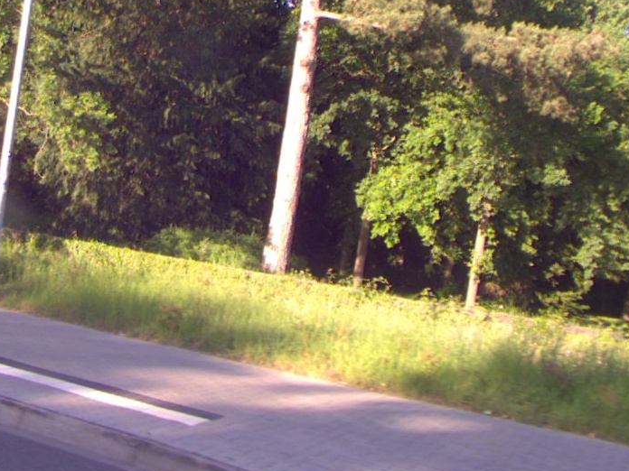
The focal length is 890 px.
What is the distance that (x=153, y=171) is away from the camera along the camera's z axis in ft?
130

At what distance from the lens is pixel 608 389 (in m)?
10.3

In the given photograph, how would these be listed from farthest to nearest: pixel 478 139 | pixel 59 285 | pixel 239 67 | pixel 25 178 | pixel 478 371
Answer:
pixel 25 178
pixel 239 67
pixel 478 139
pixel 59 285
pixel 478 371

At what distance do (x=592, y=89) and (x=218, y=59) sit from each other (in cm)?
1614

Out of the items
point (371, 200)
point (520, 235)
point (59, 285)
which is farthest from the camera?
point (520, 235)

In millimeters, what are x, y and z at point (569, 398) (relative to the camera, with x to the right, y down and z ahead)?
(2586, 1647, 10277)

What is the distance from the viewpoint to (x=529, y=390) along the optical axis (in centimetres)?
1030

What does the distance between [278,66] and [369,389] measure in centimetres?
3527

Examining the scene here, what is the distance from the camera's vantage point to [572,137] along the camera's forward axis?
1379 inches

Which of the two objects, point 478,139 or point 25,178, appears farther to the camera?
point 25,178

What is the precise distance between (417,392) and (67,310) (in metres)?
4.69

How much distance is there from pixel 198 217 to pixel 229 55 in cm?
825

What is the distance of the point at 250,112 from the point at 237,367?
105ft

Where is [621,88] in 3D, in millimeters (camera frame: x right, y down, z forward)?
(10661, -5120, 35455)

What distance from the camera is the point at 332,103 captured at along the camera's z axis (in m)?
43.1

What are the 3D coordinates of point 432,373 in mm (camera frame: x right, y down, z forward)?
(1273, 1510, 10734)

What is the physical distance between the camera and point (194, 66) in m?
40.7

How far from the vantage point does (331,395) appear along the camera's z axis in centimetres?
951

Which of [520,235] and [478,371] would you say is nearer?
[478,371]

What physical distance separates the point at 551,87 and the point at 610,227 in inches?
371

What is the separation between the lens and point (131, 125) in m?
38.1

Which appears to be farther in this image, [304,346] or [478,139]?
[478,139]

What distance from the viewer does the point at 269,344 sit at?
11.1 m
